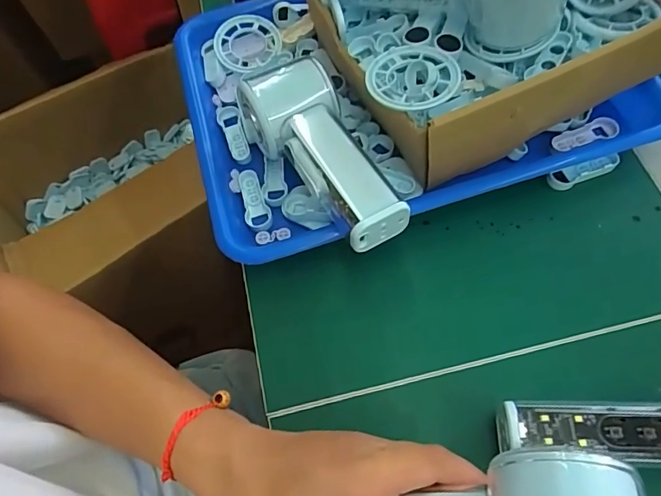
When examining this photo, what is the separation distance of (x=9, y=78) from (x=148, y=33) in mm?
665

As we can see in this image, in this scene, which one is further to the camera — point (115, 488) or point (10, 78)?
point (10, 78)

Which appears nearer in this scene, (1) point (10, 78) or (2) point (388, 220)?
(2) point (388, 220)

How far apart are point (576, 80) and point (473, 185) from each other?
0.084m

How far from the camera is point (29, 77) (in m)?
1.280

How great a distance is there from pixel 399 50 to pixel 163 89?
24.81 inches

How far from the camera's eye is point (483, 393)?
0.929 ft

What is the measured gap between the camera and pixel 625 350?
0.923 feet

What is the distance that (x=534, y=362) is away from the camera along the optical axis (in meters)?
0.285

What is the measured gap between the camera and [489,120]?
0.282m

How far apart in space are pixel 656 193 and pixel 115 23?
890 millimetres

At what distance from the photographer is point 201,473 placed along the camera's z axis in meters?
0.229

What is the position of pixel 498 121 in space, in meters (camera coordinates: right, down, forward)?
(0.102, -0.077, 0.285)

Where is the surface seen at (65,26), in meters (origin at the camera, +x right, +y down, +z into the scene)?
(-0.688, -0.575, 1.215)

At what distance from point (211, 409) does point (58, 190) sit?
2.328 ft

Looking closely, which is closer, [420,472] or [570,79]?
[420,472]

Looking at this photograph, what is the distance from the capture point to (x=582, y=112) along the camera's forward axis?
1.082 feet

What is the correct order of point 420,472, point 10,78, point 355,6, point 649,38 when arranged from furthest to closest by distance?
point 10,78 → point 355,6 → point 649,38 → point 420,472

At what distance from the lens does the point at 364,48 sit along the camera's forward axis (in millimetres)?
327

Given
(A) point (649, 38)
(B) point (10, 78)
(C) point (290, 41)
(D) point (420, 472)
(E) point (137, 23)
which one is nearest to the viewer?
(D) point (420, 472)

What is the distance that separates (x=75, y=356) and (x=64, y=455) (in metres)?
0.058

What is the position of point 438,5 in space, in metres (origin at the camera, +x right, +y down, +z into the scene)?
(0.069, -0.155, 0.300)

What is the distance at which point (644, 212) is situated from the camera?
318 mm
